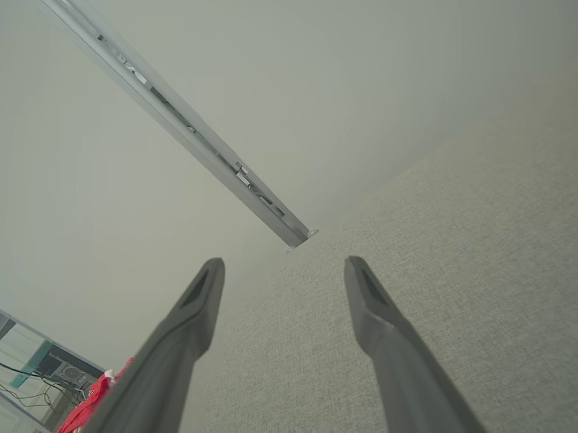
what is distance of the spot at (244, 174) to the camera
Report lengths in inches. 29.3 inches
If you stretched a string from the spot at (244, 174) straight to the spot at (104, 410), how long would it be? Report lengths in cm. 71.1 centimeters
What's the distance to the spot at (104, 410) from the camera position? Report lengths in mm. 52 millimeters
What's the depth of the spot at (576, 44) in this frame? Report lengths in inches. 22.4 inches
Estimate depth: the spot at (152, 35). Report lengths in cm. 61.2 centimeters
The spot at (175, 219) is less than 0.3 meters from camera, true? nope
